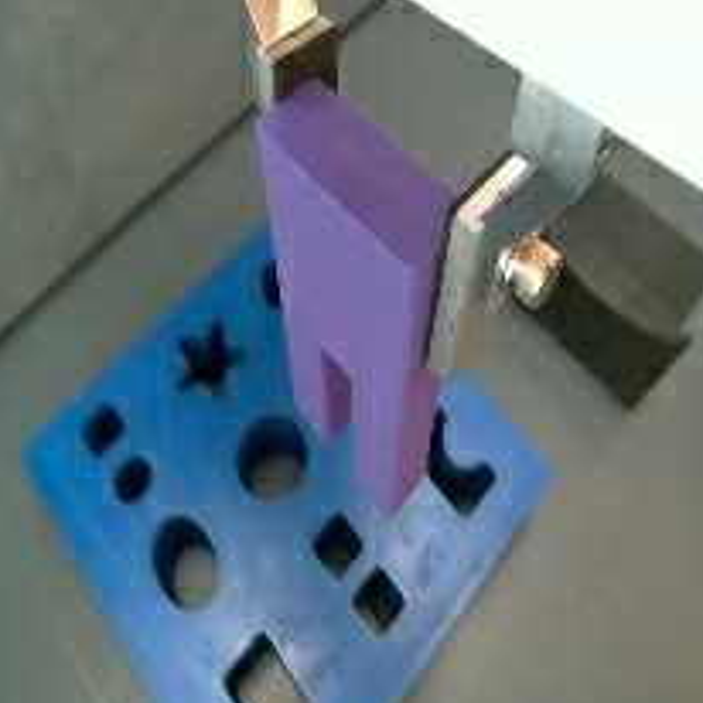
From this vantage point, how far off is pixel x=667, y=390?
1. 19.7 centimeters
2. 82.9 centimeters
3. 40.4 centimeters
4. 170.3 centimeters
3.
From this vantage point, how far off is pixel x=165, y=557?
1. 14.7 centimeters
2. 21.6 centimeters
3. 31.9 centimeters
3.
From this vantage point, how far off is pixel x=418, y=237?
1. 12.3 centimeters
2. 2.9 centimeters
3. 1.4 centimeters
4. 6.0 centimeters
1.
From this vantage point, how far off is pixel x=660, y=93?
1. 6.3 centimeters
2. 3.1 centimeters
1.
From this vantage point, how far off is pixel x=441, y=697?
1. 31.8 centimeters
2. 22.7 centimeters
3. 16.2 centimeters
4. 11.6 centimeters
1.
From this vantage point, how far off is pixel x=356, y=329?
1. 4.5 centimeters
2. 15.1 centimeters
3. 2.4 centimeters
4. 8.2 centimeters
2.
